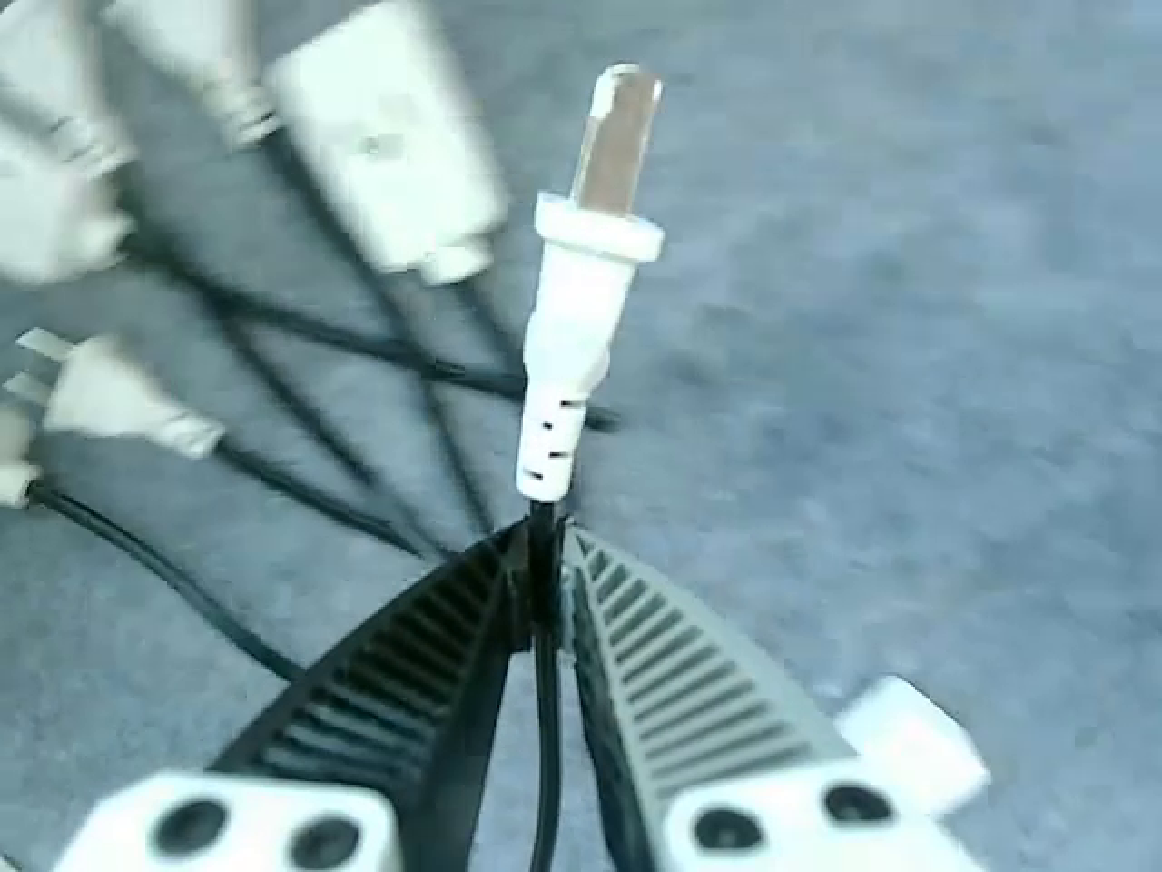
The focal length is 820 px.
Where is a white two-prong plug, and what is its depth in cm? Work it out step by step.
Pixel: (102, 398)
Edges: (109, 437), (125, 353)
Span in the image = √((125 - 109)² + (437 - 353)²) = 86 px
Real span ≈ 2.1 cm
Distance from the camera = focal length × real span / span in the image = 820 × 2.1 / 86 = 20.0 cm
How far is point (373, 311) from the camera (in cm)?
20.0
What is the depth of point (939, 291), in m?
0.189
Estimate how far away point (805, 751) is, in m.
0.083
